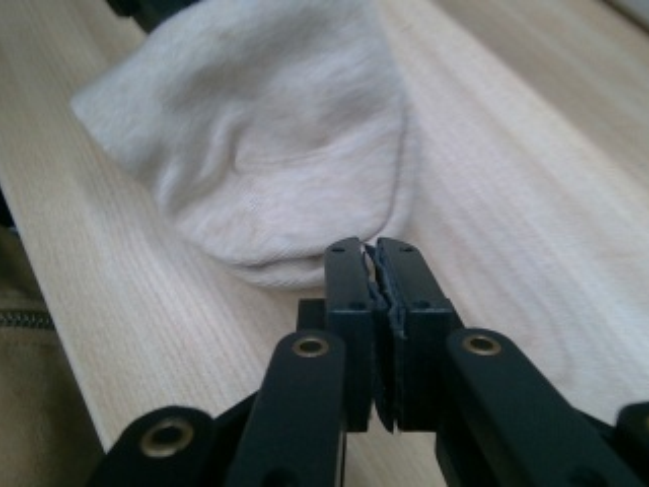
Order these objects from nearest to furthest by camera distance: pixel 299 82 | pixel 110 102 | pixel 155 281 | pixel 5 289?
pixel 110 102 < pixel 299 82 < pixel 155 281 < pixel 5 289

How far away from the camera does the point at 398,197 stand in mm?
122

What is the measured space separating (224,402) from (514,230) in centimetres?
10.1

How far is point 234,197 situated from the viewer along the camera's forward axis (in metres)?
0.116

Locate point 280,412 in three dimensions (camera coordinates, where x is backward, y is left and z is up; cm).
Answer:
(-5.3, 0.5, -2.0)

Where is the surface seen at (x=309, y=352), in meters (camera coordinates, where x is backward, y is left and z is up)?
(-0.064, 0.002, -0.016)

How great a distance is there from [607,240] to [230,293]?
0.115 m

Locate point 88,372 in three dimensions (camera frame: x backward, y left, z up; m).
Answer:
(-0.135, 0.072, -0.039)

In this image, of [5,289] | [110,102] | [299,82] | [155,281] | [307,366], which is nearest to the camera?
[307,366]

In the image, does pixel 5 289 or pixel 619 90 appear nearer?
pixel 619 90

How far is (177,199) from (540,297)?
104mm

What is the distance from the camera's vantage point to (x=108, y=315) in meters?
0.140

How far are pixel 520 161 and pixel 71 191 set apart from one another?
0.512ft

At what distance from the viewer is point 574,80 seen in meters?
0.151

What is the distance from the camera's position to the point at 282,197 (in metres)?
0.116

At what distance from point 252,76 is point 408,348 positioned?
8.5 cm

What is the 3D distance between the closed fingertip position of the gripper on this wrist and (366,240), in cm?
0.8

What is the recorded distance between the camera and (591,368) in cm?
11.8

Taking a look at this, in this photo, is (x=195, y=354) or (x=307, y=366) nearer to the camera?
(x=307, y=366)

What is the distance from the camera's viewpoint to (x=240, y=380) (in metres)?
0.128

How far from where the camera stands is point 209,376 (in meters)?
0.130

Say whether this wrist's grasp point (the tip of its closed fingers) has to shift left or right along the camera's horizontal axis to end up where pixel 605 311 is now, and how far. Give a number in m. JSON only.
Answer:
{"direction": "right", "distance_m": 0.069}

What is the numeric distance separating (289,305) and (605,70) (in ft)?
0.443

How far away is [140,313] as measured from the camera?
0.458 ft

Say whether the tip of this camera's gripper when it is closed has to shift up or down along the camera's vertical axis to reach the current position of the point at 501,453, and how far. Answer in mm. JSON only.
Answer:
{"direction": "down", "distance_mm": 17}

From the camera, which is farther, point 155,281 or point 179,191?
point 155,281

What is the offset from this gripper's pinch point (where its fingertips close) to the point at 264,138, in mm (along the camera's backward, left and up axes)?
(-2, 26, 33)
